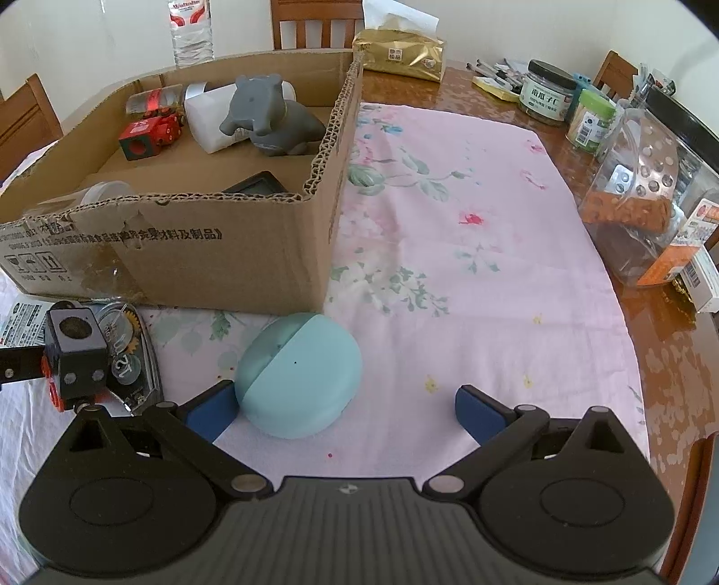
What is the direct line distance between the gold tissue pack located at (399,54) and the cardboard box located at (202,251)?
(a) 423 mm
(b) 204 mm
a

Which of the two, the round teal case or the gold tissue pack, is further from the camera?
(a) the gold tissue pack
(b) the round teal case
a

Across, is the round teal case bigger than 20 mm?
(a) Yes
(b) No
a

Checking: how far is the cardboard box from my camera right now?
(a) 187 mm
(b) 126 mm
b

